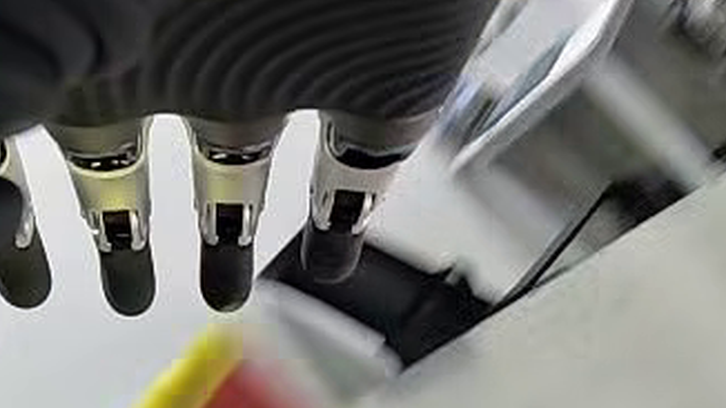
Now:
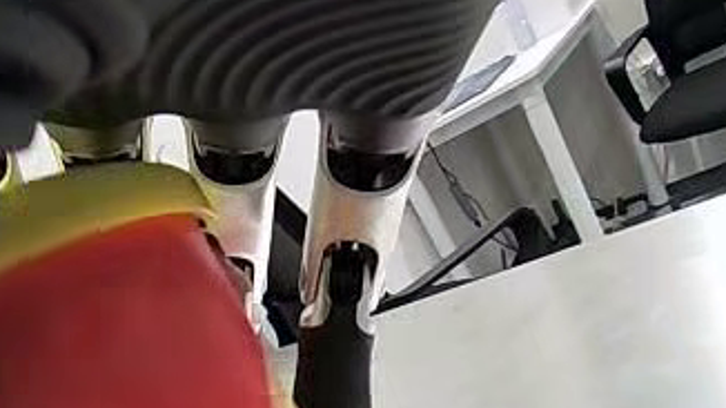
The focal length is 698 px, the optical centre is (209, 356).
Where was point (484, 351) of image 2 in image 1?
[603, 329]
